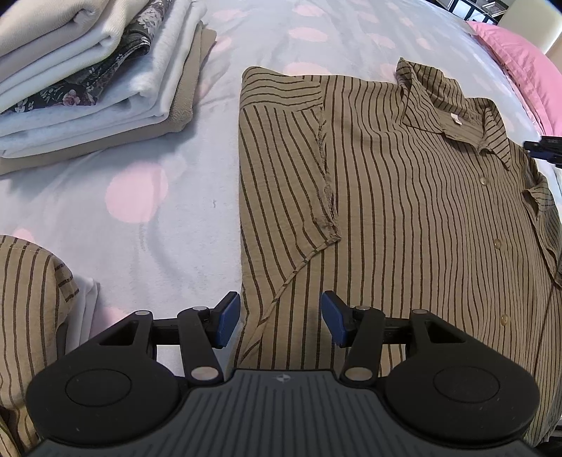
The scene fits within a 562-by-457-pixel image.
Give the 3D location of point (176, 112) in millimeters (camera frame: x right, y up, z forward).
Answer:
(-103, 114, 211)

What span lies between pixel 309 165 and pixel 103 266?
212mm

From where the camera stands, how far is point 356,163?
0.829ft

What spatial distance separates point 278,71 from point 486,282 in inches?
14.83

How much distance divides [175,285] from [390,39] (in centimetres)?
59.6

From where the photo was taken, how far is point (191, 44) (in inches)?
9.70

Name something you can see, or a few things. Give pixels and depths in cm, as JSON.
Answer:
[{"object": "bed", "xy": [183, 224], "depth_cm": 21.2}, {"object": "striped shirt", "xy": [404, 217], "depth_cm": 23.9}]

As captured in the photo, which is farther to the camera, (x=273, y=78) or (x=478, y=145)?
(x=478, y=145)

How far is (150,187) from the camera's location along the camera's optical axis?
21.9cm

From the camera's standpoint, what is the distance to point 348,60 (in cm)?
34.3

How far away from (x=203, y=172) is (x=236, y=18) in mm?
367

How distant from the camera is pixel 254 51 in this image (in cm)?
31.8

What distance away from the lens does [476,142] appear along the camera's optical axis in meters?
0.322

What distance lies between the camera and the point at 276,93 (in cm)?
25.7

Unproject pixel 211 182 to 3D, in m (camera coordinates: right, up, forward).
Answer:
(-0.068, 0.046, 0.230)

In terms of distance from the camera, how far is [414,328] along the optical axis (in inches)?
3.01

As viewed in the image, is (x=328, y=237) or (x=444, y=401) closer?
(x=444, y=401)

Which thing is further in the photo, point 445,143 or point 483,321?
point 445,143
